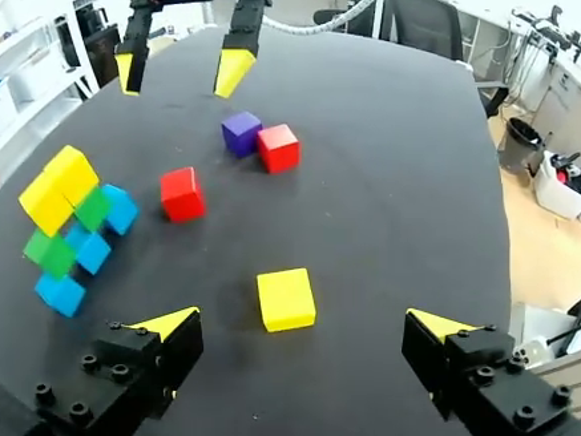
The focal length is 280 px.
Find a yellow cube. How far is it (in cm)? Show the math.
Location: (286, 303)
Opposite edges: (261, 304), (311, 296)
Size in pixels = √((311 − 261)² + (304 − 296)²) = 51 px
Physical size ≈ 2.9 cm
Depth = focal length × physical size / size in pixels = 280 × 2.9 / 51 = 15.9 cm
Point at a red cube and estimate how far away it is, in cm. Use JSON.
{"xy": [278, 144], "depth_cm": 24.2}
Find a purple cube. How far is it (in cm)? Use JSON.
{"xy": [242, 125], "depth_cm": 26.0}
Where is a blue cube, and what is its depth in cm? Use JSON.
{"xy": [124, 210], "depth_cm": 21.0}
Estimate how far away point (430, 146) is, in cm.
29.4
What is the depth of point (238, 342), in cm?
16.7
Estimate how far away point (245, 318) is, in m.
0.178
